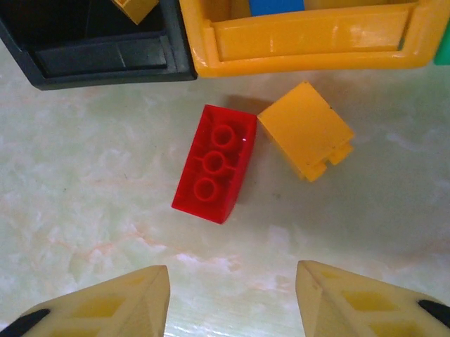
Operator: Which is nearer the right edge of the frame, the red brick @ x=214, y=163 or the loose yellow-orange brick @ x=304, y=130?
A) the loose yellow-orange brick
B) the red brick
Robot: A) the loose yellow-orange brick
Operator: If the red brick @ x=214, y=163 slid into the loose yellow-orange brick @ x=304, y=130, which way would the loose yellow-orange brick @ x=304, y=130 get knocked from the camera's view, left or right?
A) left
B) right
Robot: B) right
